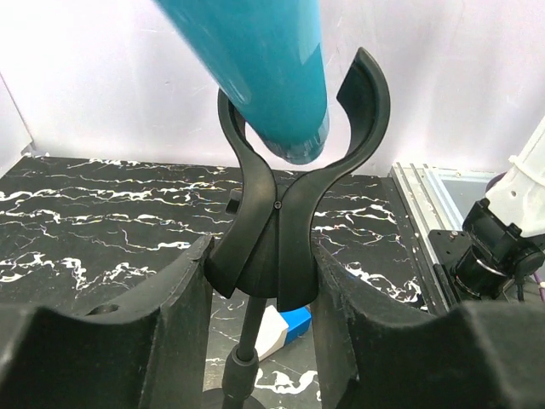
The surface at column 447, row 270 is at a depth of 495 mm.
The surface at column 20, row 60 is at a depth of 566 mm.
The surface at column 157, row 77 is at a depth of 577 mm.
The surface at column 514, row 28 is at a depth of 523 mm.
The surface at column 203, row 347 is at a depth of 119 mm.
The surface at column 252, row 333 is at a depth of 157 mm.
